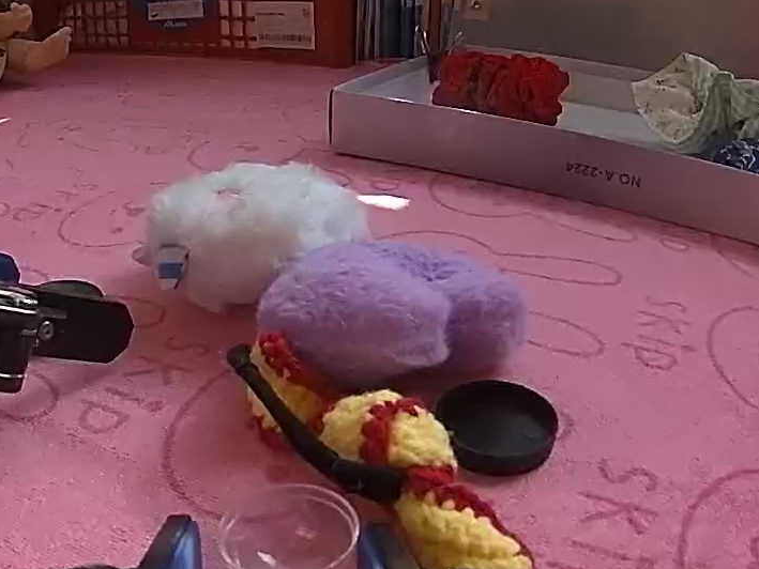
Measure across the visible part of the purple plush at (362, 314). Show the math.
True span ≈ 7.4 cm
Endpoints: (258, 318), (526, 310)
Apparent span = √((526 − 258)² + (318 − 310)²) = 268 px
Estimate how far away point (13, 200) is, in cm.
38.1
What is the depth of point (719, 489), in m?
0.18
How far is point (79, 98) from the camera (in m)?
0.58
